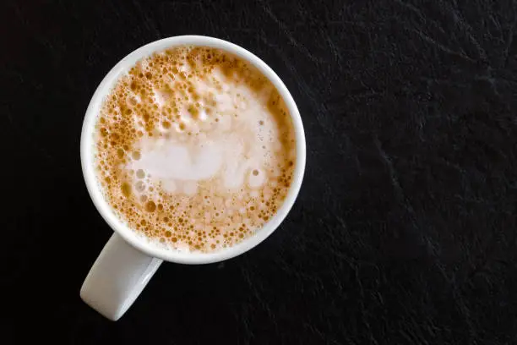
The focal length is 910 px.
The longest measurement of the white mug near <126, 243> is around 11.4 cm.
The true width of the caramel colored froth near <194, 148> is 7.6 cm.
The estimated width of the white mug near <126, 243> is 7.4 cm.
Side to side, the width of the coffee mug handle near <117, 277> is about 2.1 cm.
